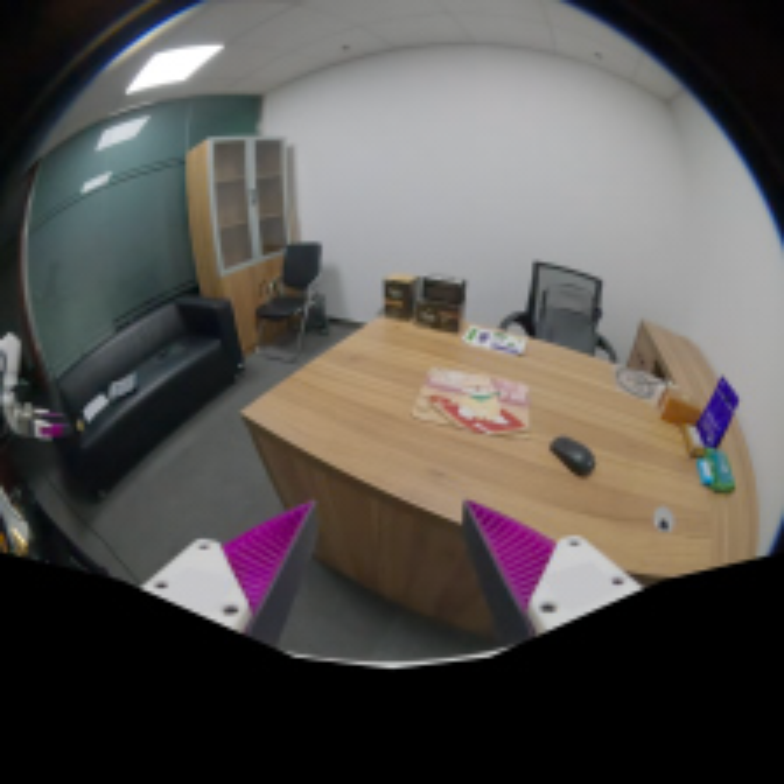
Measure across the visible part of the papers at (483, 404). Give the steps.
Physical size ≈ 25.6 cm
Endpoints: (421, 394), (528, 412)
Size in the image = sqrt((528 - 421)^2 + (412 - 394)^2) = 109 px
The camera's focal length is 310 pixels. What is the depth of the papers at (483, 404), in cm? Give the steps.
Distance from the camera = focal length * physical size / size in the image = 310 * 25.6 / 109 = 72.8 cm
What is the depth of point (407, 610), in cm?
93.2
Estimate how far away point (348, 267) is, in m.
2.430
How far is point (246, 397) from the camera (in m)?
1.947
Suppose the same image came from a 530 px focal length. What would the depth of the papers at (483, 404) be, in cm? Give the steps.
Distance from the camera = focal length * physical size / size in the image = 530 * 25.6 / 109 = 124.5 cm
